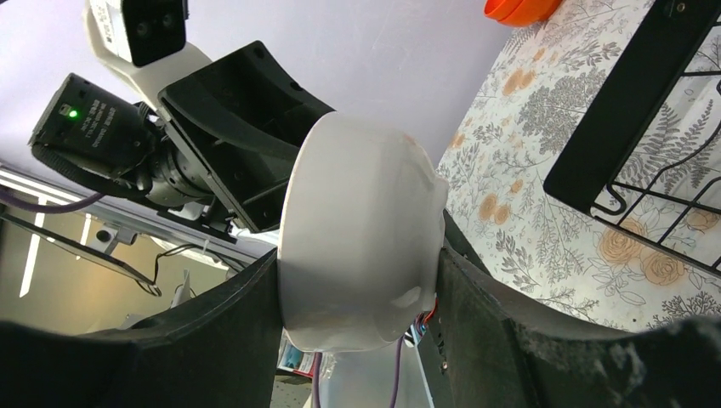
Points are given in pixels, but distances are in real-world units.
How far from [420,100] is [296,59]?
0.258 m

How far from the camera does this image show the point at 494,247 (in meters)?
0.452

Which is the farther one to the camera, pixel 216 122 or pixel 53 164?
pixel 53 164

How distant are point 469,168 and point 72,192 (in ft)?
2.461

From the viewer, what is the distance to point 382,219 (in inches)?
4.88

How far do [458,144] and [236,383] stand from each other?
65.3 centimetres

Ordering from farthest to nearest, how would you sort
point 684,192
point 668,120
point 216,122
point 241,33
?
point 241,33 → point 668,120 → point 684,192 → point 216,122

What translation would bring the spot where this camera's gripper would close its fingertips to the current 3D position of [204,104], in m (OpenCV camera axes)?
(-0.087, -0.075, 0.052)

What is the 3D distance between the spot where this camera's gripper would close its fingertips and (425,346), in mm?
403

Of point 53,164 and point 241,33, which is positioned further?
point 241,33

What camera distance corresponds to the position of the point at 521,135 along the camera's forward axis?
19.44 inches

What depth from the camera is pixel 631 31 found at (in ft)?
1.227

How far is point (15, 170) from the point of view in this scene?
0.697 m

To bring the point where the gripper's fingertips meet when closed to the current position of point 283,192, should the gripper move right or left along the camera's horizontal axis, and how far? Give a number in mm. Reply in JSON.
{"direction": "left", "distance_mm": 48}

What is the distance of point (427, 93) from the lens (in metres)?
0.744

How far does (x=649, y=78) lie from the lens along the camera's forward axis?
270mm

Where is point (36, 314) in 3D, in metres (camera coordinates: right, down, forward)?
(-2.510, 0.811, 2.782)

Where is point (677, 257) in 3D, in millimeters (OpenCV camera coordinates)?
(196, 31, 228)

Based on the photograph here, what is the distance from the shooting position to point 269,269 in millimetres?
117

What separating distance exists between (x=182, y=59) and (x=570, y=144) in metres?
0.281

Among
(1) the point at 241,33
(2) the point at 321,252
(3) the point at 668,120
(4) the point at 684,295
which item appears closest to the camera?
(2) the point at 321,252

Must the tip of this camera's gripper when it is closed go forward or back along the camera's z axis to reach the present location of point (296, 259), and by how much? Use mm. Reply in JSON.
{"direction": "back", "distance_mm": 28}

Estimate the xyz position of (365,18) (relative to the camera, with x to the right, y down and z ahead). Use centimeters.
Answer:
(0.2, -35.7, 68.7)

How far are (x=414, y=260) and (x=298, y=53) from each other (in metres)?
0.668

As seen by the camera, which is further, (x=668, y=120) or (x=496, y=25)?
(x=496, y=25)

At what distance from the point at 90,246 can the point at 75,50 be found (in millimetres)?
361

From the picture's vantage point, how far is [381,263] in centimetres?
12.3
